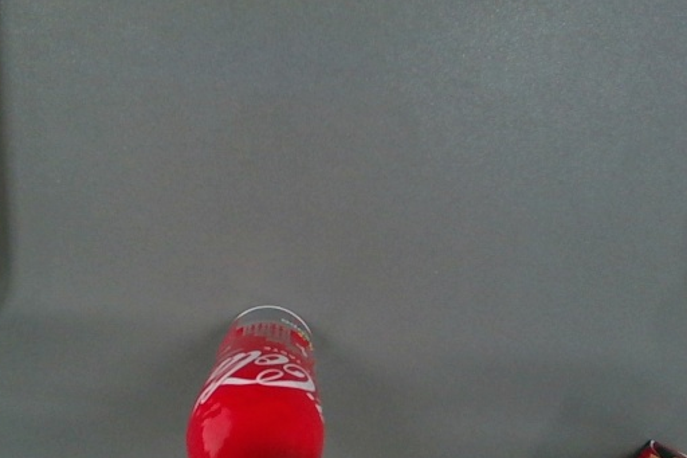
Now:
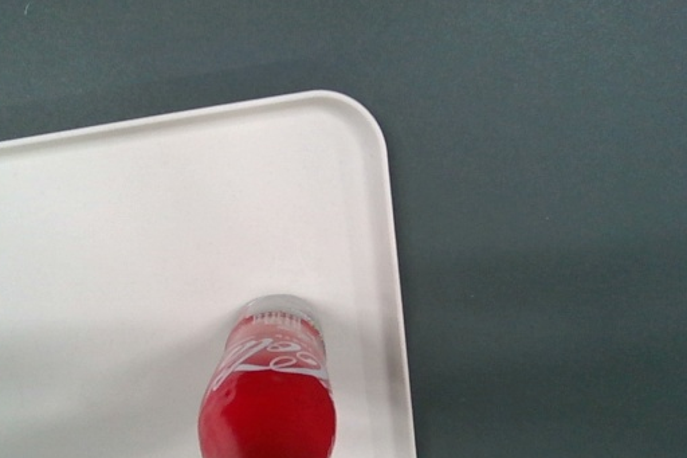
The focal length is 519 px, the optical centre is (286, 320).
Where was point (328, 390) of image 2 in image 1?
moved
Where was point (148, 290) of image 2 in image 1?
out of view
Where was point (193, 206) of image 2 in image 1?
out of view
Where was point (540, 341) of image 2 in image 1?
[147, 126]
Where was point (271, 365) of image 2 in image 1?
moved
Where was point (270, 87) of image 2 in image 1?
out of view
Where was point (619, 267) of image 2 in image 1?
[242, 56]
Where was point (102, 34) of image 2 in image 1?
out of view
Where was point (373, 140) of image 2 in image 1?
out of view
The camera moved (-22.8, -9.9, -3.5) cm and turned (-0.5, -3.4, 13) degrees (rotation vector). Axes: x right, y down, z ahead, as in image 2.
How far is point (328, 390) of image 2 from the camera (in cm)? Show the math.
Same point in image 1: it moved, so can't triangulate
Estimated depth ≈ 19.6 cm
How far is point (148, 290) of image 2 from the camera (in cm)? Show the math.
Same point in image 1: out of view, so can't triangulate
Estimated depth ≈ 29.3 cm
